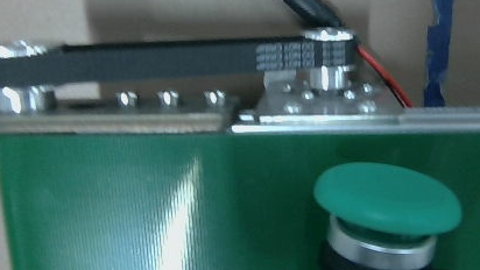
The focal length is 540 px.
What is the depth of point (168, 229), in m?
0.179
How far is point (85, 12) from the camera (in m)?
0.233
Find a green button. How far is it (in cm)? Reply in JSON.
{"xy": [383, 198], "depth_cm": 14.4}
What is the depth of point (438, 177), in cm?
17.5
